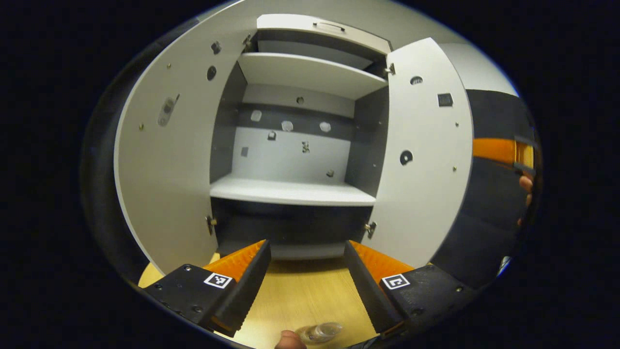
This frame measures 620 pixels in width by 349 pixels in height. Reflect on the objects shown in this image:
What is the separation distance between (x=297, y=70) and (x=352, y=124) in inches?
13.83

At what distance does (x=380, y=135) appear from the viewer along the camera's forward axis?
0.435 m

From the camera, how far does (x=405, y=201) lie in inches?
11.99

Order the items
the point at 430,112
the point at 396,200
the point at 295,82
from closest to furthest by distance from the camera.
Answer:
the point at 430,112
the point at 396,200
the point at 295,82

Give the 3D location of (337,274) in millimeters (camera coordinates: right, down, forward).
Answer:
(95, 376, 417)

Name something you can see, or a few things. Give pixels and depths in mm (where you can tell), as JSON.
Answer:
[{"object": "white cabinet", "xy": [295, 191], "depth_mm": 444}, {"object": "wooden table", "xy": [300, 290], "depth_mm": 334}, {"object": "clear bottle", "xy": [322, 332]}]

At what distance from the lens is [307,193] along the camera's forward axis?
441 millimetres

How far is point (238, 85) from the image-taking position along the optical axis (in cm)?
39.2

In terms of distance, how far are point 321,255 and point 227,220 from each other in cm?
34.7

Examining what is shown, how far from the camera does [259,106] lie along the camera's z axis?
0.539 metres

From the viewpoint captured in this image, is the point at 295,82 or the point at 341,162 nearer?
the point at 295,82

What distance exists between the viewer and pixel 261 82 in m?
0.495

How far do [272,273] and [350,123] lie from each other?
717 millimetres

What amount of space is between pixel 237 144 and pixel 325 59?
56.0 cm

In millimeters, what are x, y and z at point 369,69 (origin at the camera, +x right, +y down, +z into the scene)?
(248, -497, 456)

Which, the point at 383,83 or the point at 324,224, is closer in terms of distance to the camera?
the point at 383,83

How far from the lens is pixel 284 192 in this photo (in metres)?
0.427

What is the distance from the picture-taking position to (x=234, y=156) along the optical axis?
0.570m
